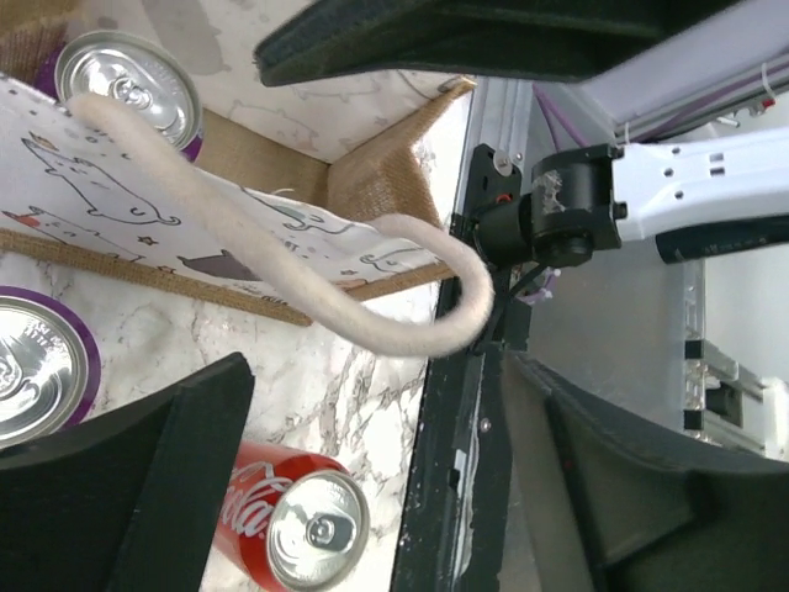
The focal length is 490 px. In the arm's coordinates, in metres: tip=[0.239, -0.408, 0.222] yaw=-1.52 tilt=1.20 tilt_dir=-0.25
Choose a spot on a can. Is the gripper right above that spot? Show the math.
Can: at (294, 517)
Where the gripper would land: (197, 389)
Error right in the picture ≈ 0.018 m
Error up in the picture ≈ -0.061 m
Picture right, in the arm's axes = (cos(yaw), sin(yaw)) = (cos(-1.52), sin(-1.52)) = (0.051, -0.999)
Picture up, in the arm's axes = (-sin(yaw), cos(yaw)) = (0.999, 0.051)
Move = error right × picture right + error up × picture up = 0.018 × (0.051, -0.999) + (-0.061) × (0.999, 0.051) = (-0.060, -0.021) m
Goal = tip + move = (0.239, -0.408) + (-0.060, -0.021) = (0.179, -0.429) m
Length of the move = √((-0.060)² + (-0.021)²) = 0.064 m
Lined up (within 0.02 m)? 0.064 ≥ 0.02, so no
